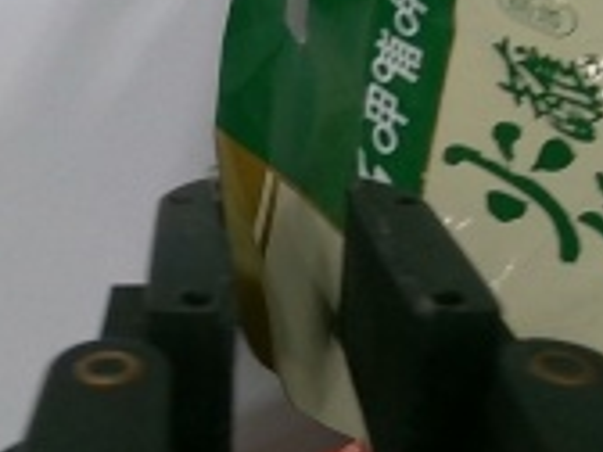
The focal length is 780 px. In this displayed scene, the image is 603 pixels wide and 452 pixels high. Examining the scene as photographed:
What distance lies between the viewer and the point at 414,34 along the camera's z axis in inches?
5.57

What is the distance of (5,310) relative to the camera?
139 mm

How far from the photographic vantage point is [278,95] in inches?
3.75

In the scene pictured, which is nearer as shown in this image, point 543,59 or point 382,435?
point 382,435

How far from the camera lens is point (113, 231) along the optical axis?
0.145 m

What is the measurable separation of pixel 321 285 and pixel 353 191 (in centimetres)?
1.2

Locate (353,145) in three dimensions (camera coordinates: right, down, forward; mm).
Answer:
(8, -12, 121)

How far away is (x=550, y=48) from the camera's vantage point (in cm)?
15.6

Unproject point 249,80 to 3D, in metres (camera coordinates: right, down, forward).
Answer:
(-0.007, -0.018, 0.094)

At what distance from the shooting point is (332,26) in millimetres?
120

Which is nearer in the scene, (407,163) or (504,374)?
(504,374)

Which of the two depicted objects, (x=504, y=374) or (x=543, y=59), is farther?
(x=543, y=59)

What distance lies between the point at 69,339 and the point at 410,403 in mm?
82

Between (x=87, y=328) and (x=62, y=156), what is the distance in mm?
33

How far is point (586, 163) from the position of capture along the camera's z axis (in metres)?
0.150

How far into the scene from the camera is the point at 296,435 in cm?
13.5

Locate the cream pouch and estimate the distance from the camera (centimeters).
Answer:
[594,130], 15.2 centimeters

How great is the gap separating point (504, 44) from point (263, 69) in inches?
2.87
